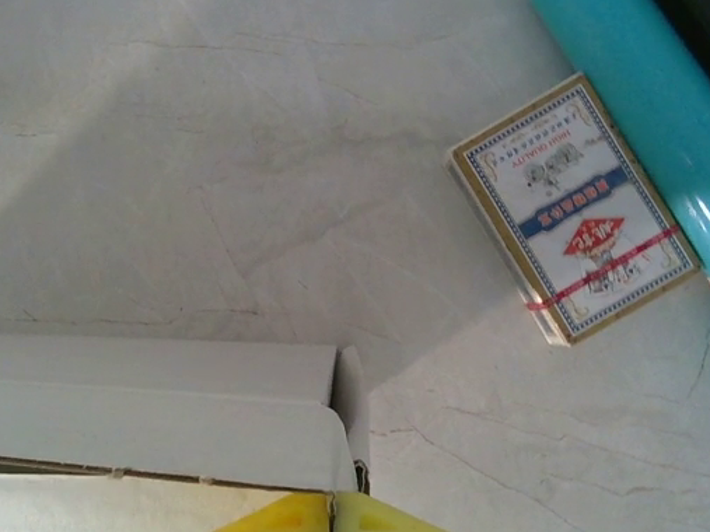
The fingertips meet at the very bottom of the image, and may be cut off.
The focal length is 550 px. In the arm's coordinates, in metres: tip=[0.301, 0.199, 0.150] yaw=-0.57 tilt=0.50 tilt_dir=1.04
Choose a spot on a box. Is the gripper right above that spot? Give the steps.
Box: at (590, 240)
Spot straight below the gripper: (335, 413)
Error right in the picture ~ 0.097 m
Error up in the picture ~ 0.068 m
Picture right, in the arm's axes = (cos(yaw), sin(yaw)) = (cos(-0.57), sin(-0.57)) = (0.842, -0.540)
Picture up, in the arm's axes = (-sin(yaw), cos(yaw)) = (0.540, 0.842)
Move = error right * picture right + error up * picture up = 0.097 * (0.842, -0.540) + 0.068 * (0.540, 0.842) = (0.118, 0.005) m
Goal = tip + move = (0.301, 0.199) + (0.118, 0.005) = (0.419, 0.204) m
Length of the move = sqrt(0.118**2 + 0.005**2) = 0.118 m
Lined up (within 0.02 m)? 0.118 >= 0.02, so no
